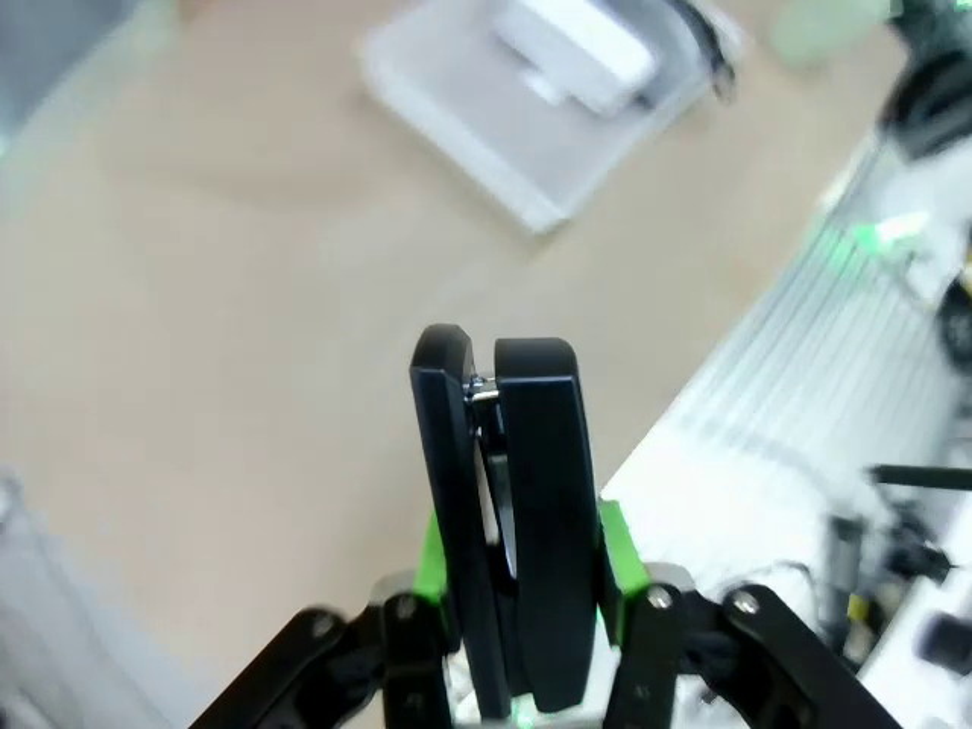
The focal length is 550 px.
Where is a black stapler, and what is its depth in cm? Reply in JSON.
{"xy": [532, 456], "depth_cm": 12.2}
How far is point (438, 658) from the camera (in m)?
0.093
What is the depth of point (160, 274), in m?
0.397
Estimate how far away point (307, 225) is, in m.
0.420
